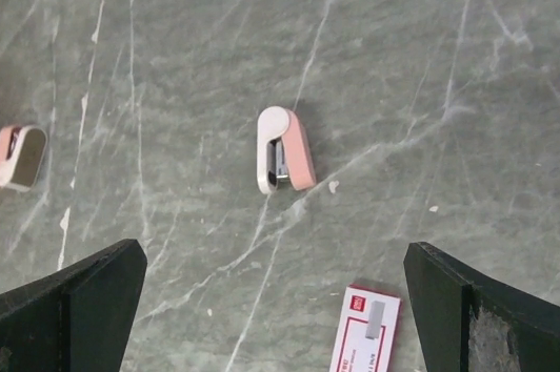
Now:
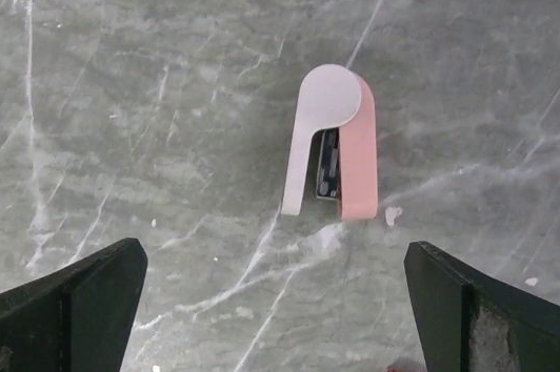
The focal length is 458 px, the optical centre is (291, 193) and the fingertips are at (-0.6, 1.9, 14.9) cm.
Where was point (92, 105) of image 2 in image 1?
[168, 165]
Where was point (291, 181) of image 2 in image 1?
[259, 170]
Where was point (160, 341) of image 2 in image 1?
[210, 292]
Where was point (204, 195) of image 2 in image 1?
[227, 199]
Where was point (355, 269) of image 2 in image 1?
[317, 224]
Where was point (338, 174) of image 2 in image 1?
[285, 163]
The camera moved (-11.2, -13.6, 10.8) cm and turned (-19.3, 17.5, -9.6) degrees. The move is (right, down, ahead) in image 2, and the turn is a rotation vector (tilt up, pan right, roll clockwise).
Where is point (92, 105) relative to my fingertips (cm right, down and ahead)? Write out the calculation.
Match in image 1: (168, 165)
Lens distortion: small
Corrected for the turn = (168, 165) rotated by (19.3, -17.5, 9.6) degrees = (-1, -58)
Shift in y = -58 - 105 = -163 px
Pixels from centre = -58 - 193 = -251 px
Depth = (focal length · move down - pixels from centre · move ahead) / shift = (458 · (-13.6) - (-251) · 10.8) / (-163) = (-6228.8 - (-2710.8)) / (-163) = -3518 / (-163) = 21.6 cm
Right of the camera = (x - centre x) · depth / focal length = (92 - 291) · 21.6 / 458 = -9.4 cm
Down from the camera = (y - centre y) · depth / focal length = (105 - 193) · 21.6 / 458 = -4.2 cm
From the fingertips = (right, down, depth) - fingertips = (-9.4, -4.2, 21.6) - (-0.6, 1.9, 14.9) = (-8.8, -6.1, 6.7) cm
Between the fingers? no
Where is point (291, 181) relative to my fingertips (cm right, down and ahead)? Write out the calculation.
Match in image 1: (259, 170)
Lens distortion: small
Corrected for the turn = (259, 170) rotated by (19.3, -17.5, 9.6) degrees = (120, -22)
Shift in y = -22 - 181 = -203 px
Pixels from centre = -22 - 193 = -215 px
Depth = (focal length · move down - pixels from centre · move ahead) / shift = (458 · (-13.6) - (-215) · 10.8) / (-203) = (-6228.8 - (-2322)) / (-203) = -3906.8 / (-203) = 19.2 cm
Right of the camera = (x - centre x) · depth / focal length = (291 - 291) · 19.2 / 458 = 0.0 cm
Down from the camera = (y - centre y) · depth / focal length = (181 - 193) · 19.2 / 458 = -0.5 cm
From the fingertips = (right, down, depth) - fingertips = (0.0, -0.5, 19.2) - (-0.6, 1.9, 14.9) = (0.6, -2.4, 4.3) cm
Between the fingers? no
